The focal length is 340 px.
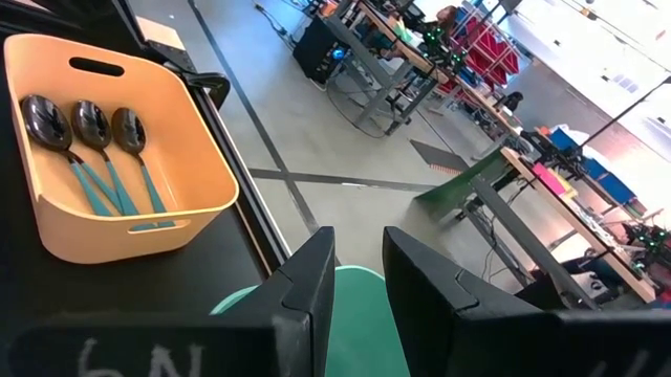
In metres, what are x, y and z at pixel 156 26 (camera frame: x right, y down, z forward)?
(-0.308, -0.277, 0.588)

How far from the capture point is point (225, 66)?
2.528 meters

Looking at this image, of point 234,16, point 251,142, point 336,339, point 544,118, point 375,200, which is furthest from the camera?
point 544,118

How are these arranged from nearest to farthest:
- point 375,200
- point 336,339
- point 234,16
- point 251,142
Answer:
1. point 336,339
2. point 251,142
3. point 375,200
4. point 234,16

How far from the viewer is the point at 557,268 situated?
6.650 feet

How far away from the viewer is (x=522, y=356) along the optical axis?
4.2cm

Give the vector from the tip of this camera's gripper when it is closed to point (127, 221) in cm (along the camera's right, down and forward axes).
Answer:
(-15.1, 0.6, 12.2)

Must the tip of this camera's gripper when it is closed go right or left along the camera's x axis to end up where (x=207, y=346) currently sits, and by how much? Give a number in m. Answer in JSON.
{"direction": "left", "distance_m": 0.024}

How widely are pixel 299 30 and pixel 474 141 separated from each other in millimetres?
3371

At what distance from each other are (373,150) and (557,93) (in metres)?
3.296

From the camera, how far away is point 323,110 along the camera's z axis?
3.053m

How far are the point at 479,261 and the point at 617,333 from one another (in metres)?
3.102

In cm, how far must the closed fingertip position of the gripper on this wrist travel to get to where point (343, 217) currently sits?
199.7

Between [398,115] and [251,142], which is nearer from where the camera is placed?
[251,142]

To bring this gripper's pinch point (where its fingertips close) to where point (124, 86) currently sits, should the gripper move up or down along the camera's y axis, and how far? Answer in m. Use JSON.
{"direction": "up", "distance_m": 0.126}

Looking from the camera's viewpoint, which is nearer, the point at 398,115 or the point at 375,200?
the point at 375,200

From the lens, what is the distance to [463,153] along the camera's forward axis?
16.343 ft

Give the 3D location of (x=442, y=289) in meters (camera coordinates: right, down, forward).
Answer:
(0.021, 0.020, 0.066)

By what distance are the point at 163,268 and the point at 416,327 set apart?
0.941 ft

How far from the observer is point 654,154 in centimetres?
367.8

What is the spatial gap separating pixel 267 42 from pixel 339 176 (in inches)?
71.96

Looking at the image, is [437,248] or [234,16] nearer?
[437,248]

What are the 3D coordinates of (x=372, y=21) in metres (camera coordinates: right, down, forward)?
(0.376, -1.580, 3.265)

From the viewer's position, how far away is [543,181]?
7.575ft

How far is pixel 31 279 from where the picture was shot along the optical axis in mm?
240

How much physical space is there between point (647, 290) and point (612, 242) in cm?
40.2

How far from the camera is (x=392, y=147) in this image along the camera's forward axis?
346.4cm
